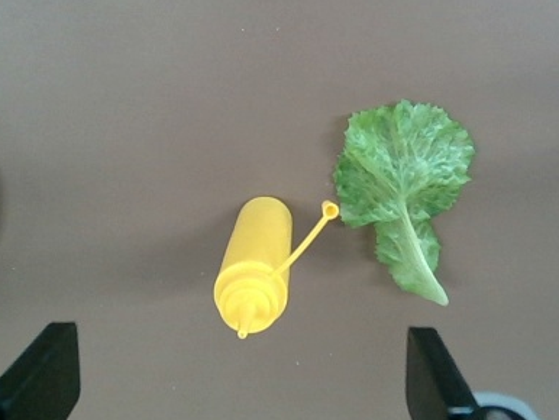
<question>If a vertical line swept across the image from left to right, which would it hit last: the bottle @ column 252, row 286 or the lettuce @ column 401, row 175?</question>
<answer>The lettuce.</answer>
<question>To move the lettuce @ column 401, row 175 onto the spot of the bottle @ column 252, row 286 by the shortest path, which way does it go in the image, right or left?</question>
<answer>Left.</answer>
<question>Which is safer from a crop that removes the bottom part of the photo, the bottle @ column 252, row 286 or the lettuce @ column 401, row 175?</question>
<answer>The lettuce.</answer>
